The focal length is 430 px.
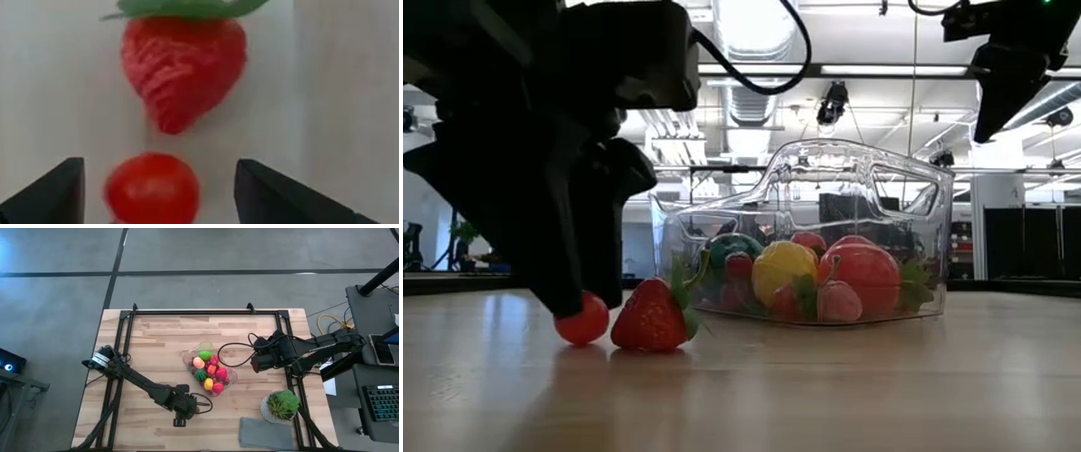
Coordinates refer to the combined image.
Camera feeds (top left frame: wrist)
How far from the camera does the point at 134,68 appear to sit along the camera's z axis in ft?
0.34

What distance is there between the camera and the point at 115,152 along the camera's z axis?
12.1 centimetres

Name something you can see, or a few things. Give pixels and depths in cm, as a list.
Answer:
- small round red tomato [152,202]: 10.9 cm
- red strawberry [183,59]: 10.0 cm

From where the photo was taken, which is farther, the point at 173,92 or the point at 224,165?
the point at 224,165

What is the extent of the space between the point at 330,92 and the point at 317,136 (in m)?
0.01

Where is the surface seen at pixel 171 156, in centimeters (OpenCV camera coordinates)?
(-0.8, 1.2, 11.9)

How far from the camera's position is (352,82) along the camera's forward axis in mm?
135

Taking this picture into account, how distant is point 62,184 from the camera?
84mm

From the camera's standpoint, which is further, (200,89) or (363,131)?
(363,131)

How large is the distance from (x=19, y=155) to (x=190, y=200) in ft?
0.16

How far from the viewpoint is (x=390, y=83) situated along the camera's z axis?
0.452 ft

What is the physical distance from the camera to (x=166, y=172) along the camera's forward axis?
0.11 m

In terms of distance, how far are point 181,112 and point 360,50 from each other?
62mm

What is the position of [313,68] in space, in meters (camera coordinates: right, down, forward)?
(0.033, -0.013, 0.133)

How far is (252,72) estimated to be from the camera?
129mm

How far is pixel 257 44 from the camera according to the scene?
0.13 meters

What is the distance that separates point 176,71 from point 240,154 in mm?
40
